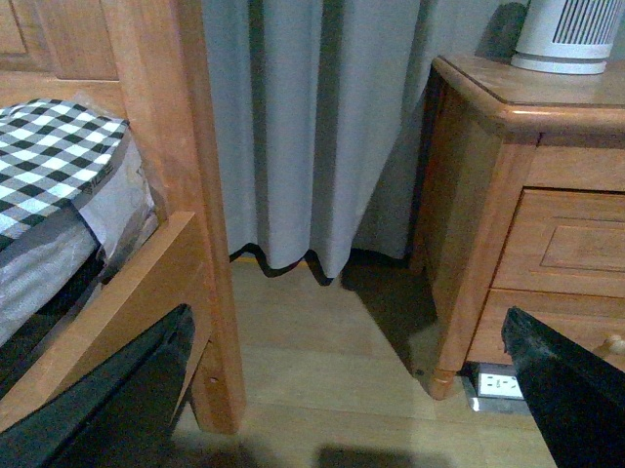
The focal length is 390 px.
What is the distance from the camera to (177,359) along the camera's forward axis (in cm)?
9.1

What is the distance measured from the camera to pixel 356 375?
70.9 cm

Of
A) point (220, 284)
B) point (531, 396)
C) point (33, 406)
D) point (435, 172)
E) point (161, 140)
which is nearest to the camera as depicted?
point (531, 396)

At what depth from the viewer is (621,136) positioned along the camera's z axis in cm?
39.8

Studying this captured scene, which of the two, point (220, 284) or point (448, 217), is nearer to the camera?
point (220, 284)

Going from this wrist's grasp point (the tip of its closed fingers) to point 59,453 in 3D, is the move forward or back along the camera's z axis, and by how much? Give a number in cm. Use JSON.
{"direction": "back", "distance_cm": 4.4}

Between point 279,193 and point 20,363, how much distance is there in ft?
2.010

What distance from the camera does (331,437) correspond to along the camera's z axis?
2.008 ft

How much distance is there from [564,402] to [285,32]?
68.9 cm

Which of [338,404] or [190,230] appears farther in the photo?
[338,404]

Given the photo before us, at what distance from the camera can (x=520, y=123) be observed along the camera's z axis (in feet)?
1.276

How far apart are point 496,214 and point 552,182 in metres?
0.067

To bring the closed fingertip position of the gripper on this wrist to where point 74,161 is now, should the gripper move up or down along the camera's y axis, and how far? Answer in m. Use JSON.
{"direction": "up", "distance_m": 0.079}

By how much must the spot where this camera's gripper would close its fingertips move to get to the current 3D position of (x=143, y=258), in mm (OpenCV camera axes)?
(-145, -6, 210)

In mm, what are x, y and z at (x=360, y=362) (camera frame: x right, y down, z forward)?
(92, 232, 734)

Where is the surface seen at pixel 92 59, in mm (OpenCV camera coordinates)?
(-187, -153, 329)

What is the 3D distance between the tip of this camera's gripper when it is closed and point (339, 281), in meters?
0.839

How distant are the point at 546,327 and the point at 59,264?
27.6 cm

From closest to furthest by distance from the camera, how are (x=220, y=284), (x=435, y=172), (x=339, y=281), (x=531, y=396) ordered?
(x=531, y=396)
(x=220, y=284)
(x=435, y=172)
(x=339, y=281)

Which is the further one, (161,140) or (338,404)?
(338,404)

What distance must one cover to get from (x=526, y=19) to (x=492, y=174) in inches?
13.73

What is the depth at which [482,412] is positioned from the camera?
25.43 inches

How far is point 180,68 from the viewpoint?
1.035 ft

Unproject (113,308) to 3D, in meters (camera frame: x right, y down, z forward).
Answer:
(-0.132, 0.046, 0.258)

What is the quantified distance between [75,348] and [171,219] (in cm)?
16.8

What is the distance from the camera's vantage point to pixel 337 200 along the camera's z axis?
2.660ft

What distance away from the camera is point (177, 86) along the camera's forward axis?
0.323 metres
